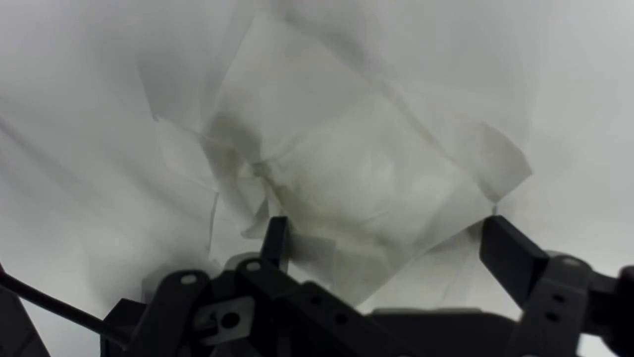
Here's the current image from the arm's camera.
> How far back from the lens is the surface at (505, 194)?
That's 6.2 in.
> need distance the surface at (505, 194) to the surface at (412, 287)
Around 2.7 in, point to point.
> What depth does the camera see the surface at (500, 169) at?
It's 6.1 in away.
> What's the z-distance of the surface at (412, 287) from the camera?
It's roughly 7.5 in from the lens.
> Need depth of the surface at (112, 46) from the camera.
6.3 in, roughly.
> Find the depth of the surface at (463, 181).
About 6.2 in.
